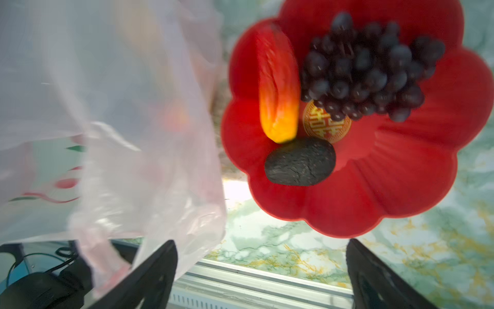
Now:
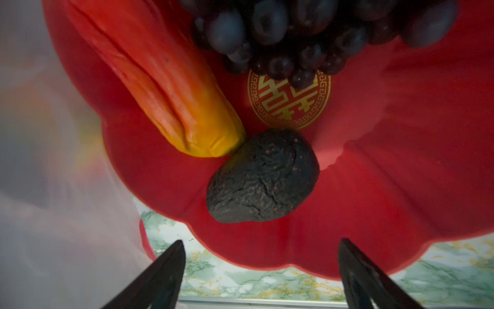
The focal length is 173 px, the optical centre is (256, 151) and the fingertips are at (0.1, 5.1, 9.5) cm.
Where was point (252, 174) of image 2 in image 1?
[304, 154]
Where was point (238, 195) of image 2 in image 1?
[291, 163]
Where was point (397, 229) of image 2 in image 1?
[367, 211]
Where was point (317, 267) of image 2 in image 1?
[318, 225]
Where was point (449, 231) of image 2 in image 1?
[394, 214]
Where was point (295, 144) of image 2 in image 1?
[329, 147]
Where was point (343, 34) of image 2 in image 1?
[366, 105]
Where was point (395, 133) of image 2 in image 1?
[376, 161]
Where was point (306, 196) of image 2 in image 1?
[325, 177]
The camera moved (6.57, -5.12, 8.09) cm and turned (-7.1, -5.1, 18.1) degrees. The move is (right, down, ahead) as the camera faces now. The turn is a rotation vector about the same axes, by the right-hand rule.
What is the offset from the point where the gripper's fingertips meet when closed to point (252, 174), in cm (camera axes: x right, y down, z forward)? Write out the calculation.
Same point in image 1: (304, 154)
Lens distortion: small
Without the rotation = (304, 154) rotated by (7.1, 5.1, -18.1) degrees = (316, 114)
Shift in x = 316 - 252 = 64 px
Pixels from centre = 316 - 256 = 60 px
Depth = (focal length * move right - pixels from centre * move ahead) / shift = (173 * 6.57 - 60 * 8.09) / 64 = (1136.61 - 485.4) / 64 = 651.21 / 64 = 10.2 cm
Right of the camera = (x - centre x) * depth / focal length = (252 - 256) * 10.2 / 173 = -0.2 cm
Down from the camera = (y - centre y) * depth / focal length = (174 - 151) * 10.2 / 173 = 1.4 cm
From the fingertips = (right, down, depth) - fingertips = (-0.2, 1.4, 10.2) - (0.1, 5.1, 9.5) = (-0.3, -3.7, 0.7) cm
Between the fingers? no
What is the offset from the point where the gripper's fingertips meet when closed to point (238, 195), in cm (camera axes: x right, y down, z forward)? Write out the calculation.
Same point in image 1: (291, 163)
Lens distortion: small
Without the rotation = (291, 163) rotated by (7.1, 5.1, -18.1) degrees = (306, 128)
Shift in x = 306 - 238 = 68 px
Pixels from centre = 306 - 256 = 50 px
Depth = (focal length * move right - pixels from centre * move ahead) / shift = (173 * 6.57 - 50 * 8.09) / 68 = (1136.61 - 404.5) / 68 = 732.11 / 68 = 10.8 cm
Right of the camera = (x - centre x) * depth / focal length = (238 - 256) * 10.8 / 173 = -1.1 cm
Down from the camera = (y - centre y) * depth / focal length = (195 - 151) * 10.8 / 173 = 2.7 cm
From the fingertips = (right, down, depth) - fingertips = (-1.1, 2.7, 10.8) - (0.1, 5.1, 9.5) = (-1.2, -2.4, 1.3) cm
Between the fingers? no
